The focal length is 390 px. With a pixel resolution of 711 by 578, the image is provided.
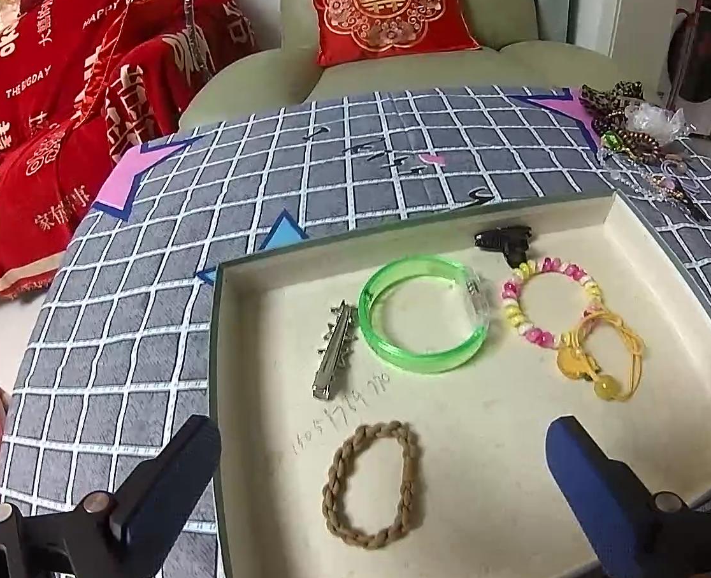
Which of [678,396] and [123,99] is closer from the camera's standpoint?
[678,396]

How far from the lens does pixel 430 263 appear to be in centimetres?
24.2

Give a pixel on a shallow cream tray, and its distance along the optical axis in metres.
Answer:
(697, 316), 0.180 metres

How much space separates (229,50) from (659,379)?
150.2 cm

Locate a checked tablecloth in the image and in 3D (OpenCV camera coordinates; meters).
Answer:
(136,316), at (-0.166, 0.019, 0.264)

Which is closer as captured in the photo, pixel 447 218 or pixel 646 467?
pixel 646 467

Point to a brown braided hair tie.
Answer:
(371, 485)

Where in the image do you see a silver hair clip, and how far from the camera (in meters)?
(334,348), 0.216 meters

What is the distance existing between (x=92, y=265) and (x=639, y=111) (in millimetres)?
589

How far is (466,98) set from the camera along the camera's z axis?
1.386 feet

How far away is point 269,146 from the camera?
393 mm

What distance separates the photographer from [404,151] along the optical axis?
35.2cm

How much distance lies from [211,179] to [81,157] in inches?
30.43

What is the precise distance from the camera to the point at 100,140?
31.42 inches

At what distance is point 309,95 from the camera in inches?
29.38

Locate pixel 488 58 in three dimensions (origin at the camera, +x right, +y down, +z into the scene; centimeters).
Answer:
(30.2, -54.6, 77.2)

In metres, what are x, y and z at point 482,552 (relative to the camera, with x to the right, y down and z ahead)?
(0.056, 0.120, 0.143)

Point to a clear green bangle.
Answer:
(423,316)

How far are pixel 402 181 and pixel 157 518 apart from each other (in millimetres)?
301

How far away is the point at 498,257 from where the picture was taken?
252 mm

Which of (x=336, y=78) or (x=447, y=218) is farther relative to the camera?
(x=336, y=78)

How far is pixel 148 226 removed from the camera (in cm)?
33.3
